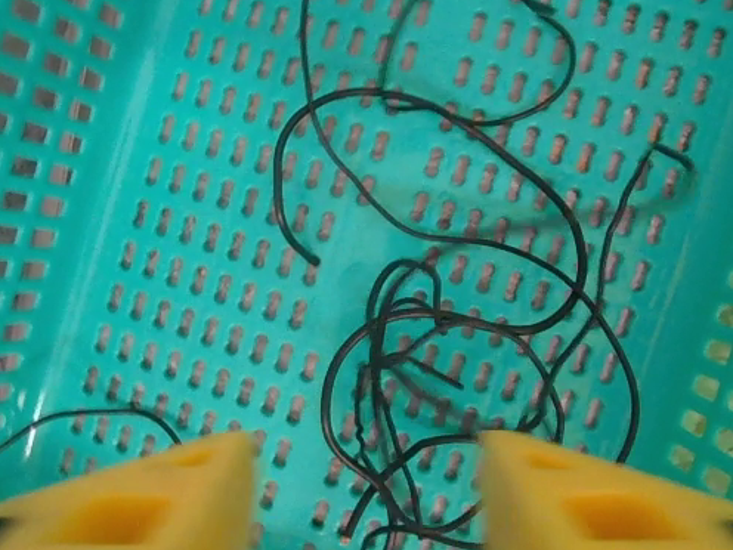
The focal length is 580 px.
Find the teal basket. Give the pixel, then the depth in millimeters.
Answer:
[56, 111], 172 millimeters

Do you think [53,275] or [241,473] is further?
[53,275]

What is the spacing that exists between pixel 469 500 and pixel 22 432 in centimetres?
15.2

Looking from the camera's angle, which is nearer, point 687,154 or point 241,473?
point 241,473

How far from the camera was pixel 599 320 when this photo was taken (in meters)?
0.18

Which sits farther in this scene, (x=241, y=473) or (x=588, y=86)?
(x=588, y=86)

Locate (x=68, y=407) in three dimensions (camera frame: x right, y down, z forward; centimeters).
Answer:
(-10.4, 4.6, 20.2)

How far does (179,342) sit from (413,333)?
7.9 centimetres

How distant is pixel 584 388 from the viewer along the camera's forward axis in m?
0.18

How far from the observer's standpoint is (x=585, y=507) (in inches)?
2.88

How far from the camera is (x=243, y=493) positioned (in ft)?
0.28

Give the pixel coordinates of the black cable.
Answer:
(396, 333)

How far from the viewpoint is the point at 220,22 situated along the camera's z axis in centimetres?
19.0

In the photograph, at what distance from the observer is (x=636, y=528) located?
7.2 centimetres

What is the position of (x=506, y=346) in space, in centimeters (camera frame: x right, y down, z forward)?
(4.4, 2.3, 18.6)

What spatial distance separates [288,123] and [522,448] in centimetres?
13.6

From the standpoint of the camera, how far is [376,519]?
0.634 feet

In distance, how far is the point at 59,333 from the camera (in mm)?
199

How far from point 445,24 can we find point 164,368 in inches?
5.82
